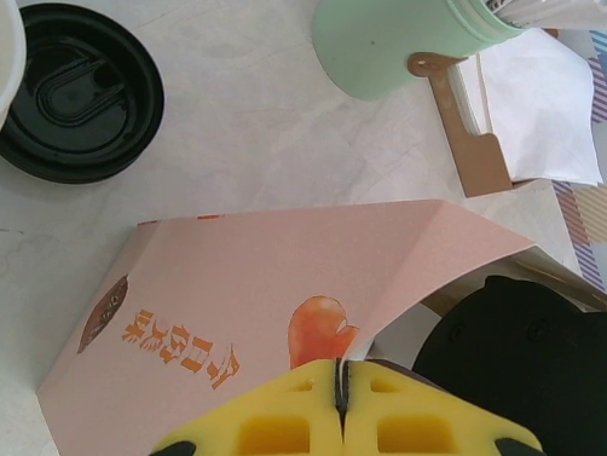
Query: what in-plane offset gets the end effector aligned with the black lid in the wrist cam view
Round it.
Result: Left by 14 cm and up by 1 cm
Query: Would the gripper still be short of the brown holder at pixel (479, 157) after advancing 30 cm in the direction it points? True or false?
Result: True
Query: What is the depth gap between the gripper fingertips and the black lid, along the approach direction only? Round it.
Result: 19 cm
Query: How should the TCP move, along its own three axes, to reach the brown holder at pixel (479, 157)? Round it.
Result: Right by 15 cm, down by 10 cm and forward by 40 cm
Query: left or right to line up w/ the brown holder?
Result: Right
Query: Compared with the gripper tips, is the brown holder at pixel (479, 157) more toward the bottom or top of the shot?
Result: Top
